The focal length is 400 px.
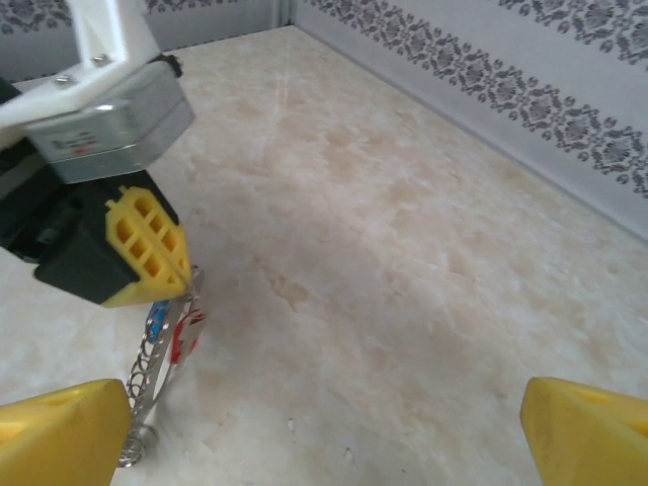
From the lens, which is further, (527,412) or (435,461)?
(435,461)

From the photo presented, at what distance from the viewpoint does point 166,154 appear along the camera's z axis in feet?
1.675

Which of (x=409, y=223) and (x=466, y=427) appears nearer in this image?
(x=466, y=427)

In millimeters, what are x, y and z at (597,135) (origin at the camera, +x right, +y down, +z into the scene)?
(382, -157, 550)

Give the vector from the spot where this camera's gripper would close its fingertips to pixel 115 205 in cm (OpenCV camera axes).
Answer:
(-9.6, -5.5, 8.9)

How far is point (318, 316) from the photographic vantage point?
390mm

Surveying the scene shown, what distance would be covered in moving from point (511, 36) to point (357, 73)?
264mm

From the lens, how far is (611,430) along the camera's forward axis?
0.066m

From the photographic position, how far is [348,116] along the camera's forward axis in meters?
0.630

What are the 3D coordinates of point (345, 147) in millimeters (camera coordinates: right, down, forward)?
(31, -145, 576)

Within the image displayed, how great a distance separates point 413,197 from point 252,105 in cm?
28.8

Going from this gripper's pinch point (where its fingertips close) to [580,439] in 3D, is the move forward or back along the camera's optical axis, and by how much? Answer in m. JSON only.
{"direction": "back", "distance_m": 0.020}

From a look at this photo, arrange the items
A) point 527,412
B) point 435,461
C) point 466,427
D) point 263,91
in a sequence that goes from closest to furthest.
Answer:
point 527,412
point 435,461
point 466,427
point 263,91

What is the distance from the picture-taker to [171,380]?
0.329 meters

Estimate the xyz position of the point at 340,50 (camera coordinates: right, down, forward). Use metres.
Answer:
(0.033, -0.399, 0.801)

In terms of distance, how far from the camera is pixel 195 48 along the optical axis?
70.9 cm

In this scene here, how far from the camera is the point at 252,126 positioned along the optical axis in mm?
577

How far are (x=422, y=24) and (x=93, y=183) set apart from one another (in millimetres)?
661

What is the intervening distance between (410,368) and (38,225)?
308 mm

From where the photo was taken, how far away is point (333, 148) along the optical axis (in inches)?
22.45

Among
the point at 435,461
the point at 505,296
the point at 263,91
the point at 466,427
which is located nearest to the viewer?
the point at 435,461

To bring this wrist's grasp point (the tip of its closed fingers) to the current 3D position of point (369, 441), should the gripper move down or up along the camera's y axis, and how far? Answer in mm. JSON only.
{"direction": "down", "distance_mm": 122}

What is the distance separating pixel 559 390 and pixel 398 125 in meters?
0.603

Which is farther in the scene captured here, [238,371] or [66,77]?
[238,371]

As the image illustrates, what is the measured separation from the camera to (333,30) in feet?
2.654

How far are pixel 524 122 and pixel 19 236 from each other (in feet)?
2.142

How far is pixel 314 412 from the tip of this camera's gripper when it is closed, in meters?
0.258
